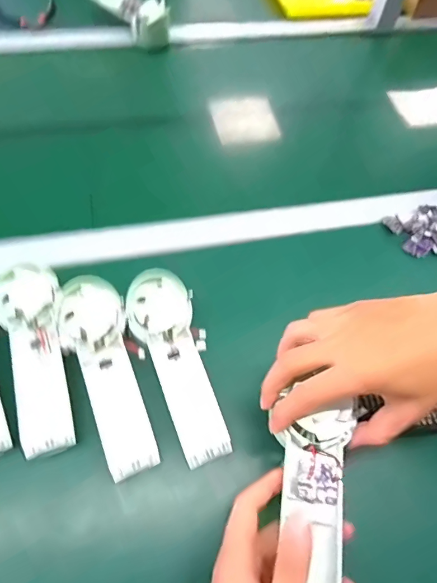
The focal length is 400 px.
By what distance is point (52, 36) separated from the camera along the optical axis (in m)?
0.688

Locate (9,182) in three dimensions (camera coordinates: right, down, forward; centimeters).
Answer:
(-25.0, -13.0, 48.1)

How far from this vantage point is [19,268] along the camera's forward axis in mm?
398

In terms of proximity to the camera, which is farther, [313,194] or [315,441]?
[313,194]

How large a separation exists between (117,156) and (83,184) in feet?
0.197

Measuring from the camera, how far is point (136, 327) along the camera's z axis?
390 millimetres

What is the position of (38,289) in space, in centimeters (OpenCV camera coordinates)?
(-17.7, -0.2, 39.9)

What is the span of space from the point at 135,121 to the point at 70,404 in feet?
1.246

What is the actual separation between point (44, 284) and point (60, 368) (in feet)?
0.285

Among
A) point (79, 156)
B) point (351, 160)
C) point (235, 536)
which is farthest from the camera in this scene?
point (351, 160)

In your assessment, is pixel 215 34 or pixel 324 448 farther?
pixel 215 34

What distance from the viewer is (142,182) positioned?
1.805 feet

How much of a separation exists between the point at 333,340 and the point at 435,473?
0.265 m

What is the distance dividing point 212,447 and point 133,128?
1.362ft

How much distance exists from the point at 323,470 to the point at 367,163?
0.763 metres

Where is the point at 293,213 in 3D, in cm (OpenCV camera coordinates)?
(10.0, -10.5, 53.6)

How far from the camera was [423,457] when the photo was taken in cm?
45.6

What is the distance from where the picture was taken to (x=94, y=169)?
511mm

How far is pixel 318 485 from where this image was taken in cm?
29.4

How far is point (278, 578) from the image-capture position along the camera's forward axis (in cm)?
24.5

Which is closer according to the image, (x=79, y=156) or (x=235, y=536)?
(x=235, y=536)

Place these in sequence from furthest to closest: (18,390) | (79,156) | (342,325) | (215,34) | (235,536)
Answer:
(215,34) > (79,156) > (18,390) > (342,325) > (235,536)

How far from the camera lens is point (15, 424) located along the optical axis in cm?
35.4
